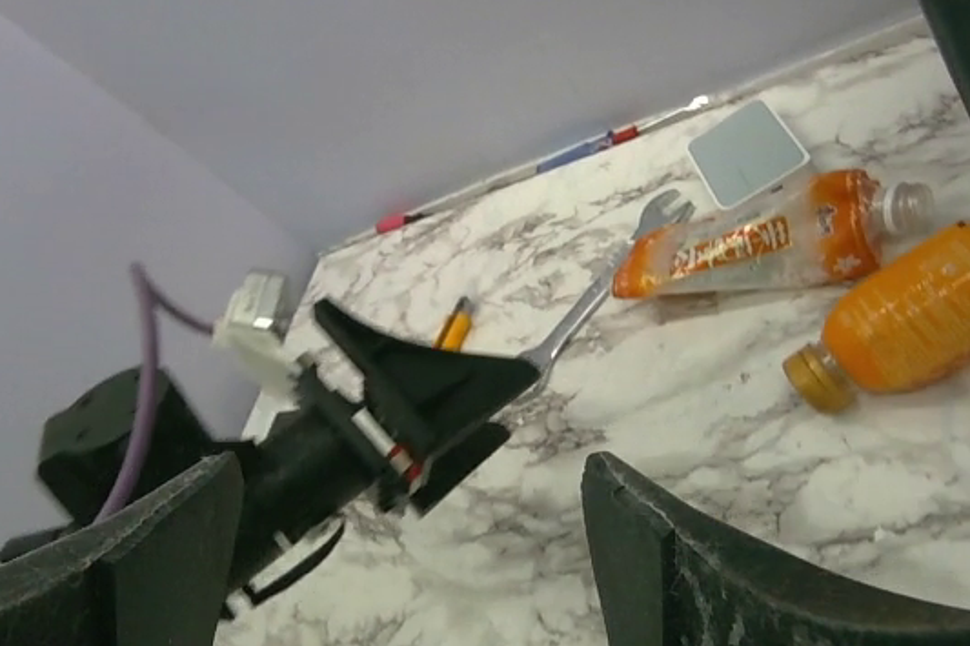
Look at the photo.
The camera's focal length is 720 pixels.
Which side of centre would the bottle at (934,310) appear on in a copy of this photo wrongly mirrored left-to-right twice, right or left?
right
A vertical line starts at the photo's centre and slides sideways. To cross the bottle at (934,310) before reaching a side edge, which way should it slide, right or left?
right
